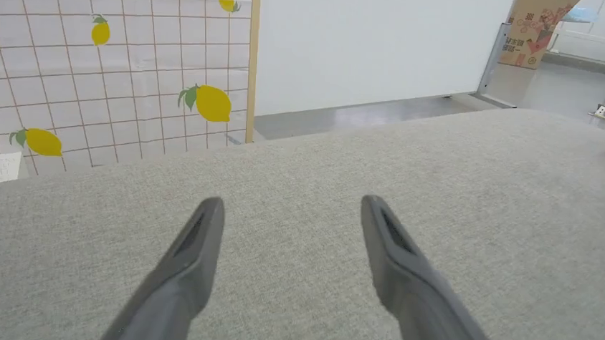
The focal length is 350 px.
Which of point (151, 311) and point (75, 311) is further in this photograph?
point (75, 311)

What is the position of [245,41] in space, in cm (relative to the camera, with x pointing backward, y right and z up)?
(-73.8, -12.1, 27.2)

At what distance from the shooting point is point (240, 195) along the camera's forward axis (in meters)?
0.222

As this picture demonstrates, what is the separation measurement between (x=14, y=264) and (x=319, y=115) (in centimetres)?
108.2

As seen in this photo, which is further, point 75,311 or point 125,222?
point 125,222

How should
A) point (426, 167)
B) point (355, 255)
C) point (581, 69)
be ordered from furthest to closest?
point (581, 69), point (426, 167), point (355, 255)

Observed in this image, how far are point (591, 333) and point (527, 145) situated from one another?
0.238 m

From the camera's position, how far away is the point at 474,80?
1494mm

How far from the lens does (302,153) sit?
0.287 meters

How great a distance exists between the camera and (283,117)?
111.8cm

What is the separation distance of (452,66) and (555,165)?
46.29 inches

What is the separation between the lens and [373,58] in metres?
1.152

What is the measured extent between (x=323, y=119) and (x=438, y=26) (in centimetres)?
50.0

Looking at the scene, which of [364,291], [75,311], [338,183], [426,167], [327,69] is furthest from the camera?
[327,69]

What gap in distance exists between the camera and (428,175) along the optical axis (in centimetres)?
27.3

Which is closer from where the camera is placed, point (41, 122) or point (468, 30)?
point (41, 122)

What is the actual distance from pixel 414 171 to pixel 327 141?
0.079 m

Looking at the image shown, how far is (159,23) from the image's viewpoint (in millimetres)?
637

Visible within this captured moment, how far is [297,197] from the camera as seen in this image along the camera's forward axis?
0.226 m

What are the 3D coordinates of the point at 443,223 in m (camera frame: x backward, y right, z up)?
(-0.218, 0.085, -0.033)

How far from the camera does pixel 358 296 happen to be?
15.9 centimetres

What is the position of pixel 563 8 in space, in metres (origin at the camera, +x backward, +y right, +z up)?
(-2.269, 1.628, 1.010)

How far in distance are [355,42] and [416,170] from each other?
89.2cm
